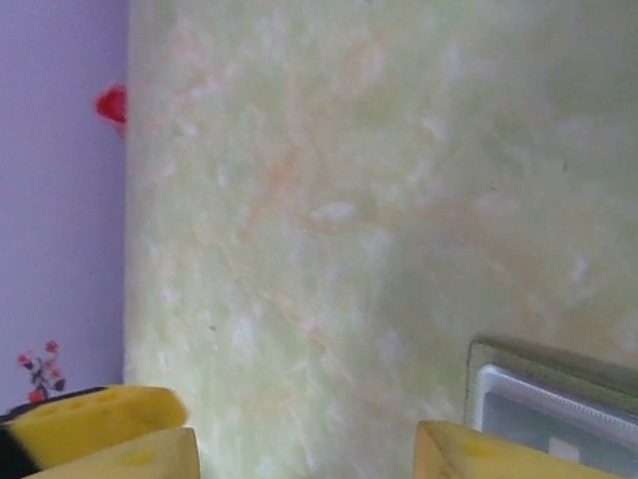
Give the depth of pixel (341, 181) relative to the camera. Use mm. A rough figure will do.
Roughly 237 millimetres from the viewpoint.
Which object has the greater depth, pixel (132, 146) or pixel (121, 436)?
Pixel (132, 146), by depth.
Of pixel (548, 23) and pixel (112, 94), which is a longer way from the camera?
pixel (112, 94)
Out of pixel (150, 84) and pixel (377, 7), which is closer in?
Pixel (377, 7) is closer.
